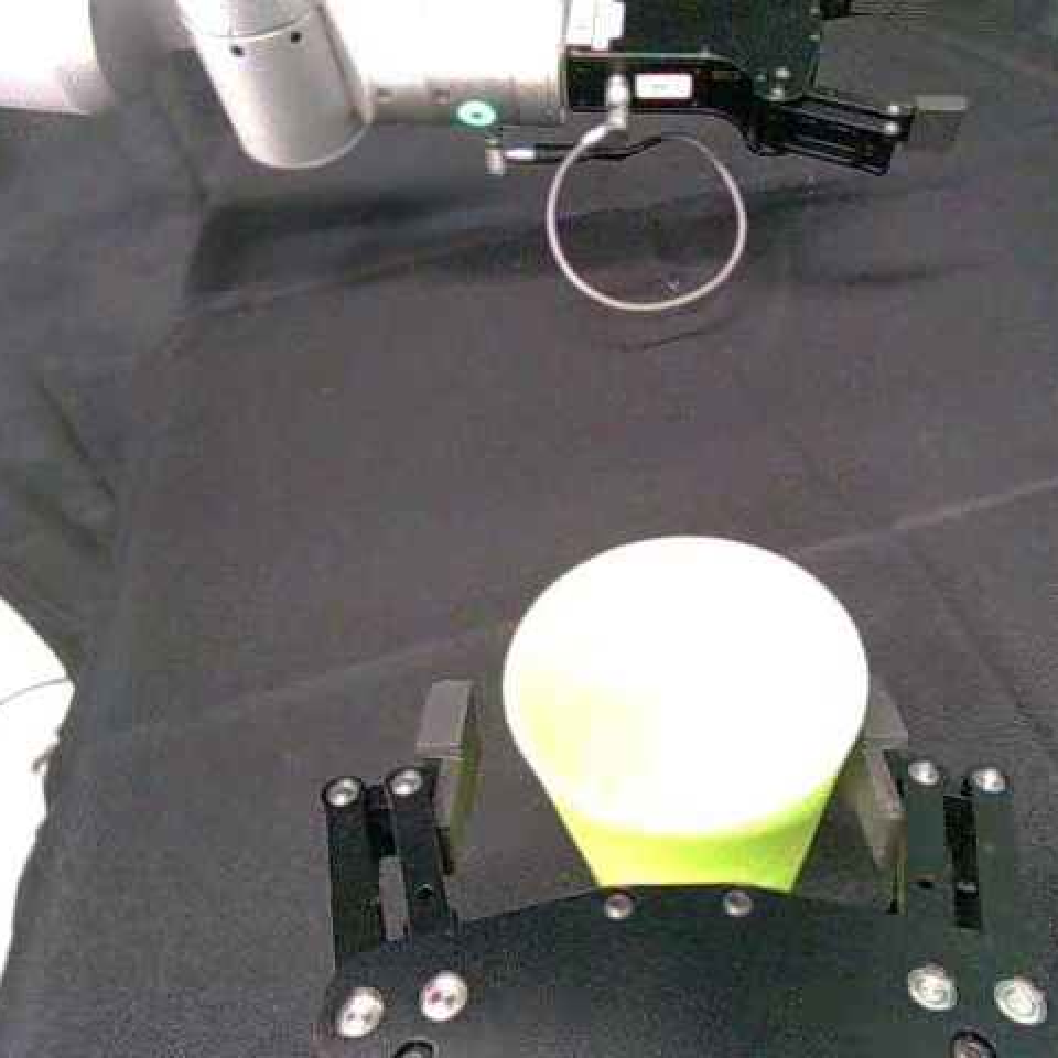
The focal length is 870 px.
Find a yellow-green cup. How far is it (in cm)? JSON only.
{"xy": [675, 649], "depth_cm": 19.2}
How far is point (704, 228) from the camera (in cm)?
45.5
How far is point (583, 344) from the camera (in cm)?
38.8
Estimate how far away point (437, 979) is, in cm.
11.8
